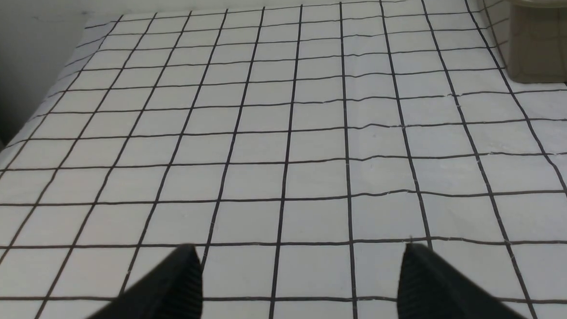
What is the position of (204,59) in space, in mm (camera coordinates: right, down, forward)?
(-87, -109, 481)

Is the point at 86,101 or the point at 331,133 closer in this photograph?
the point at 331,133

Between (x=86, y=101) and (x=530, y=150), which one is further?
(x=86, y=101)

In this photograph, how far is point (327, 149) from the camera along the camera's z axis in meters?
0.353

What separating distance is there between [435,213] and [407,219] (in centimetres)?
2.0

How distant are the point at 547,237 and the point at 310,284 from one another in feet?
0.493

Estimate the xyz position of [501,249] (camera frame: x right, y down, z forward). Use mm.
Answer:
(134, 55, 267)

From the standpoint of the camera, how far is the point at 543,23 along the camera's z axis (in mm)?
331

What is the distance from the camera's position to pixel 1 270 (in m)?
0.297

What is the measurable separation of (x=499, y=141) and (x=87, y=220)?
1.038ft

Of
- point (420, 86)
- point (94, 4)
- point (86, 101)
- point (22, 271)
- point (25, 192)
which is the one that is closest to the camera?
point (22, 271)

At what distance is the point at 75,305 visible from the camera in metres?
0.272

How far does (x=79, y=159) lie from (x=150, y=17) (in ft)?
0.889

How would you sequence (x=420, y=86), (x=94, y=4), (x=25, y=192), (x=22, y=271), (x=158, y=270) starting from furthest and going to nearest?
(x=94, y=4) → (x=420, y=86) → (x=25, y=192) → (x=22, y=271) → (x=158, y=270)

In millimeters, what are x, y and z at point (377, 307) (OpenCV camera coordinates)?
(54, 84, 248)

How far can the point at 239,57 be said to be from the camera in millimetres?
477

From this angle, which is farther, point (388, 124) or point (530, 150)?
point (388, 124)

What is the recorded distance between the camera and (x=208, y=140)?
0.378m

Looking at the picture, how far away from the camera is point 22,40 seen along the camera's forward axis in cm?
65.0

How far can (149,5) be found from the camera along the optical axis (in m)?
0.585

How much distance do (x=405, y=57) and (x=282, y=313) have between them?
0.968 feet

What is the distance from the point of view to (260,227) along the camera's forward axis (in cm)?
30.2

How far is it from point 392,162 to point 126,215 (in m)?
0.203
